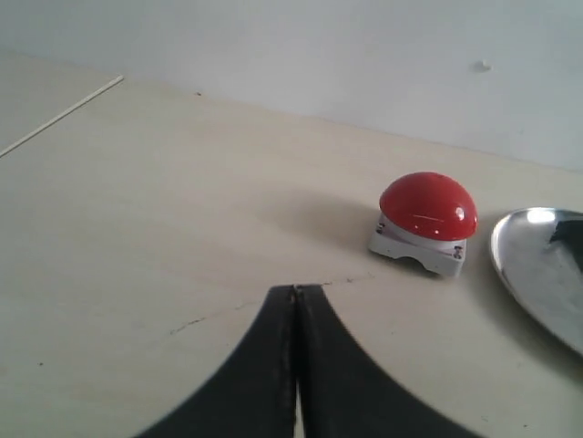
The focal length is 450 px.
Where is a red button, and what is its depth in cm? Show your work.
Pixel: (428, 205)
Edges: (379, 203), (472, 236)
Span in the image = √((472 − 379)² + (236 − 203)²) = 99 px
Physical span ≈ 8.7 cm
Depth = focal length × physical span ÷ span in the image = 450 × 8.7 ÷ 99 = 39.5 cm
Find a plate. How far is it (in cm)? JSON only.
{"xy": [537, 265], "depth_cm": 45.4}
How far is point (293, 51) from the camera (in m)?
0.647
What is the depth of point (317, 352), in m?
0.083
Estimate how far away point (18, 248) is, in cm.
37.5
